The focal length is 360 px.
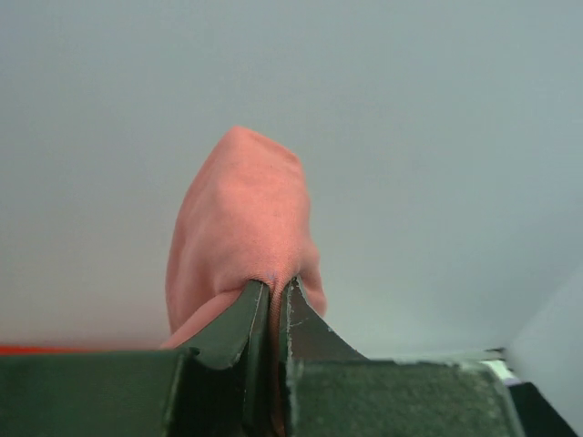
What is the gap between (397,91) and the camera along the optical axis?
1.432 ft

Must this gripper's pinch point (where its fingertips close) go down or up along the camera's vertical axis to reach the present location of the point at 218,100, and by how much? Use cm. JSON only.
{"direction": "up", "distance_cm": 16.0}

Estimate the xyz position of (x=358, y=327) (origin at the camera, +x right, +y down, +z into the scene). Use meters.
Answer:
(0.124, 0.215, 0.719)

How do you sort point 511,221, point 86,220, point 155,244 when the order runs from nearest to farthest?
point 86,220
point 155,244
point 511,221

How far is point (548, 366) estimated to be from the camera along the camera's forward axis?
2.746ft

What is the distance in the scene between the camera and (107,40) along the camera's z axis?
0.339 m

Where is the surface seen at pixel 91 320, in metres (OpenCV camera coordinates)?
(-0.322, 0.154, 0.549)

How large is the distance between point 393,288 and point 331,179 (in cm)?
28.9

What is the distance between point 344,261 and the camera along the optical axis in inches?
23.46

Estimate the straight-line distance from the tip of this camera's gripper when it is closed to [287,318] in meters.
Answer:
0.055

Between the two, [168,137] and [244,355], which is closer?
[244,355]

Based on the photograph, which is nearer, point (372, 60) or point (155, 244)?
point (372, 60)

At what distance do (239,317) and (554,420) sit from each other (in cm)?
88.6

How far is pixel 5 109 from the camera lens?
1.167 ft

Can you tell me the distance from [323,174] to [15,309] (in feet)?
1.587

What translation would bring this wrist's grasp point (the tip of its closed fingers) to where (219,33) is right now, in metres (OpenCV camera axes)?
(-0.070, -0.215, 0.208)

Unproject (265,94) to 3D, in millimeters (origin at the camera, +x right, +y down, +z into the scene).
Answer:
(-36, -145, 403)

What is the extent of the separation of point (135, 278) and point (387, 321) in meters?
0.492

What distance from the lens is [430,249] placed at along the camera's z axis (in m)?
0.629

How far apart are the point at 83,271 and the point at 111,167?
0.175 metres

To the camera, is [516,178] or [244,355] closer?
[244,355]

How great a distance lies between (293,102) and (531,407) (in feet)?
2.526

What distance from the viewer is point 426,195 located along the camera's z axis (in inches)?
21.63

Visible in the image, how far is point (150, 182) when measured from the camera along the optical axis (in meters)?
0.436

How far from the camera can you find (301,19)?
0.365 metres

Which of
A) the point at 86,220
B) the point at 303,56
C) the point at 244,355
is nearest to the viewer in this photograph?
the point at 244,355

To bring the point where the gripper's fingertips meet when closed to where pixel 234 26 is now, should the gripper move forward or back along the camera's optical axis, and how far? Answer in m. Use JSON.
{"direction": "forward", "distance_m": 0.208}
